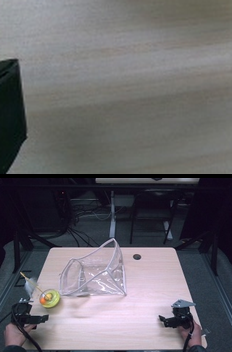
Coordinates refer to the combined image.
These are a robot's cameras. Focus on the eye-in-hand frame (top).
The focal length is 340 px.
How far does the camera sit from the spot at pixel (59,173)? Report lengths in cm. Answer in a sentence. The estimated depth of the spot at pixel (59,173) from the camera is 13.0 centimeters.
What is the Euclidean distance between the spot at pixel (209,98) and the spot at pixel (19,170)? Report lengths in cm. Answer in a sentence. In the real scene, the spot at pixel (209,98) and the spot at pixel (19,170) are separated by 7.5 centimeters, point to point.
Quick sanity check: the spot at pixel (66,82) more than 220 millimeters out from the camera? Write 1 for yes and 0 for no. 0
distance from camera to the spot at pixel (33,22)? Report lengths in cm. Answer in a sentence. The spot at pixel (33,22) lies at roughly 13.6 centimeters from the camera.
